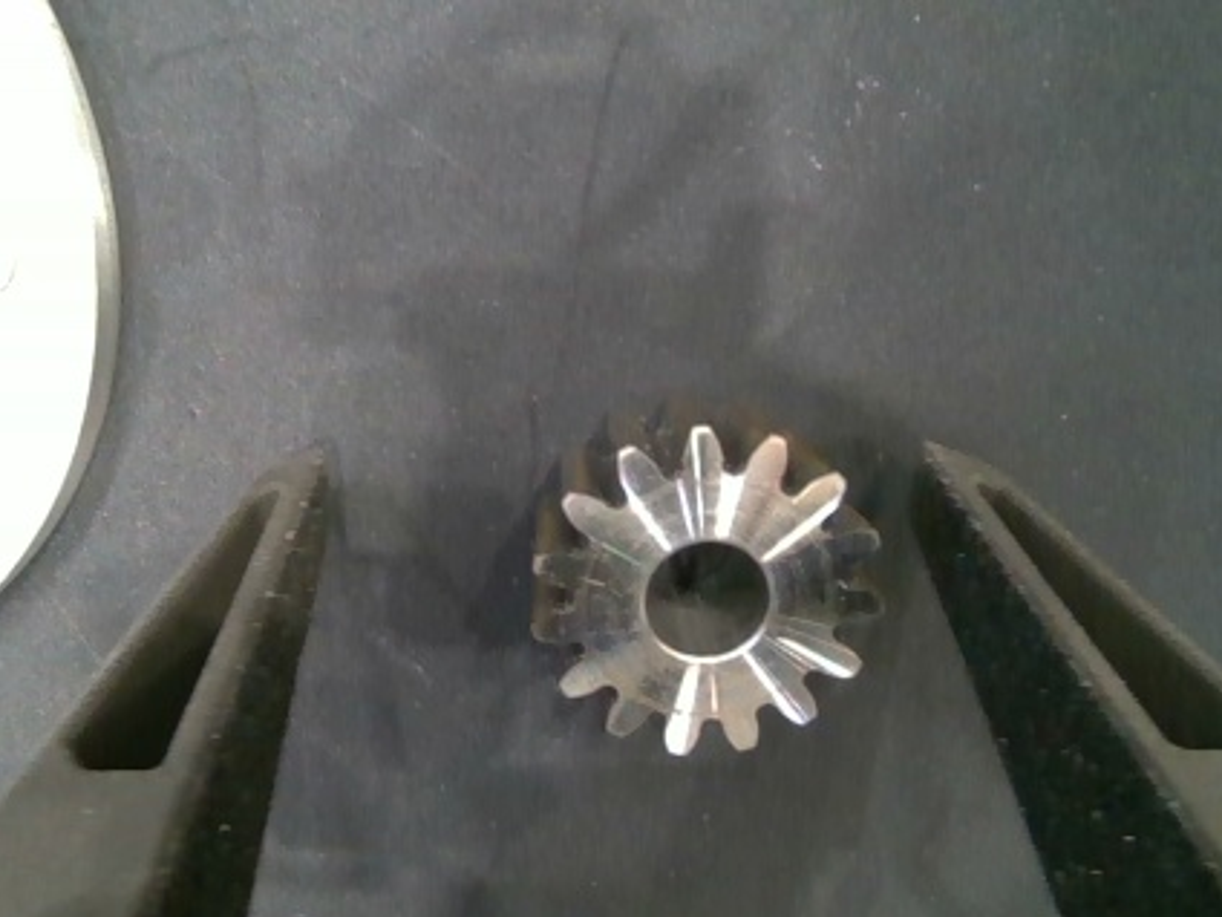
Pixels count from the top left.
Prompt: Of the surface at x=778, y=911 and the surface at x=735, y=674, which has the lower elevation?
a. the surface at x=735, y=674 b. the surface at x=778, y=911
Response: b

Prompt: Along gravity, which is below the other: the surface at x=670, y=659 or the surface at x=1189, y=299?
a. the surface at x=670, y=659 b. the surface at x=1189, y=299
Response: b

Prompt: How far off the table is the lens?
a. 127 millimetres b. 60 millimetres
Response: a

